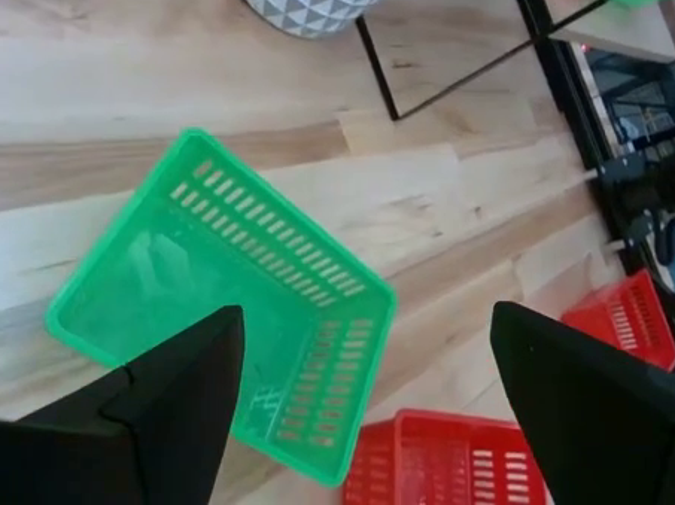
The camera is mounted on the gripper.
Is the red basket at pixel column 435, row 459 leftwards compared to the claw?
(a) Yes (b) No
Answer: b
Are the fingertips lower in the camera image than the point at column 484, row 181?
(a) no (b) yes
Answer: b
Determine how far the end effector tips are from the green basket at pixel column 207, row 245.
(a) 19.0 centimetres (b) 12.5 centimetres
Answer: a
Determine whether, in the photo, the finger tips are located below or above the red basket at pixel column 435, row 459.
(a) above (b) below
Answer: a
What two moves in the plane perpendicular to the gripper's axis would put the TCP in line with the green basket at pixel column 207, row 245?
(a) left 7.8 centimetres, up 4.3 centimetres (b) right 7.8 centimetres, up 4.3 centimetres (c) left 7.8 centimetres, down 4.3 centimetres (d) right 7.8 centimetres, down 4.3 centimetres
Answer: c
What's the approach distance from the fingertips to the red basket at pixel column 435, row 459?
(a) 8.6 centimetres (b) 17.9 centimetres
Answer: b
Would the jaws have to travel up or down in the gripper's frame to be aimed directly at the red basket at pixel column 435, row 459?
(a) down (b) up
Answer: a
